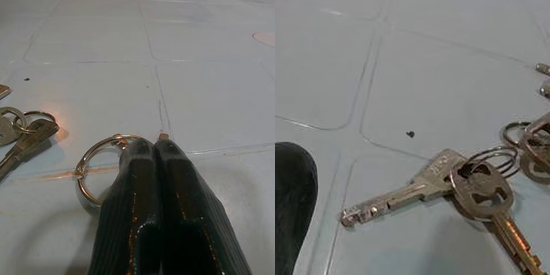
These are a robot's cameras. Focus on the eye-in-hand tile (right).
- Would you say the point at (426, 179) sits under 27 cm away from the camera? Yes or no?
- Yes.
- Please tell me the depth of the keys at (484, 191) as seen from the camera. Report lengths in centimeters. Reply in plain English.
- It's 14.9 cm away.
- Estimate the camera's range to the point at (519, 22). Report lengths in centimeters. Reply in plain English.
- 28.5 cm or so.
- Which one's further back, the point at (512, 10) or the point at (313, 71)? Reply in plain English.
- The point at (512, 10), it's more distant.
- Give me the depth of the point at (449, 114). Report lengths in centimeters. Reply in plain English.
- 18.8 cm, roughly.
